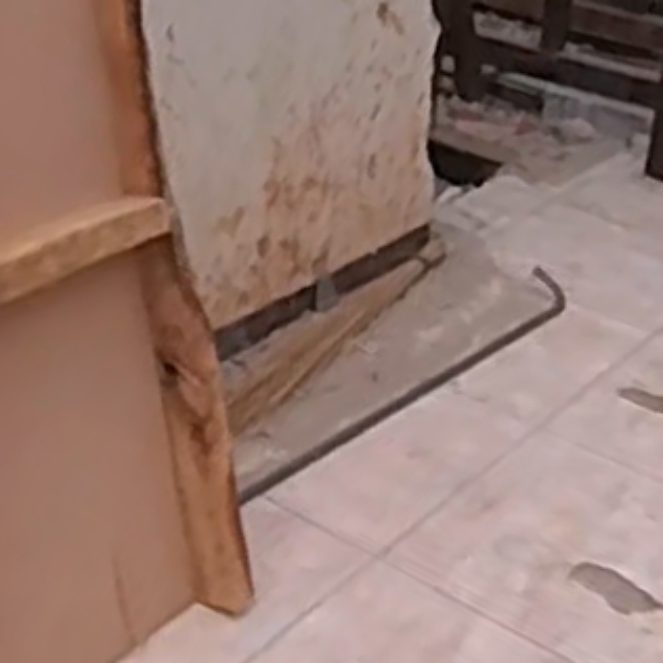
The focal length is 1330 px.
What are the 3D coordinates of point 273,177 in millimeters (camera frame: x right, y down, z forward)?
(-87, -233, 1987)

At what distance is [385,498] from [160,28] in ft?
2.200

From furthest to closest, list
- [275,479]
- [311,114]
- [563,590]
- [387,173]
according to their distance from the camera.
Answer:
[387,173], [311,114], [275,479], [563,590]

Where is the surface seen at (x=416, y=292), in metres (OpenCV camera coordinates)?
(0.145, -0.068, 2.279)

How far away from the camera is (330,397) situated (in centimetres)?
197.2

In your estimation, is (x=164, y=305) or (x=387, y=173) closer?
(x=164, y=305)

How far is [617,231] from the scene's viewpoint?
103.28 inches

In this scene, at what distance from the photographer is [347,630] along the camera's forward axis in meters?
1.529

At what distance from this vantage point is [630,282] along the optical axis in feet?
7.894

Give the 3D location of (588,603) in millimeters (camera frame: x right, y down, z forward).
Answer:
(298, 311, 1593)

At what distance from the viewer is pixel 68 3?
4.264 ft

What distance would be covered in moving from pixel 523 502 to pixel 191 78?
2.329 ft

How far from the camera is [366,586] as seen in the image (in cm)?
159.8

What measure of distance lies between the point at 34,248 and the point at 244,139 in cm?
72.1

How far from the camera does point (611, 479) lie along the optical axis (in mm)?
1839

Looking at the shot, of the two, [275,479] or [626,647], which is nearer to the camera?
[626,647]

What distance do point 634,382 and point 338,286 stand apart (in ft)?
1.666

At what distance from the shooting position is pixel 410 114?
223.0 centimetres

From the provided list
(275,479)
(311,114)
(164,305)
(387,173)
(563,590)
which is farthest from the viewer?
(387,173)

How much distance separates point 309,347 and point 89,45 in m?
0.838

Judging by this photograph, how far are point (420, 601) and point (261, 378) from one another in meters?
0.503

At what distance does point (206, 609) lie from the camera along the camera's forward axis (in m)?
1.518
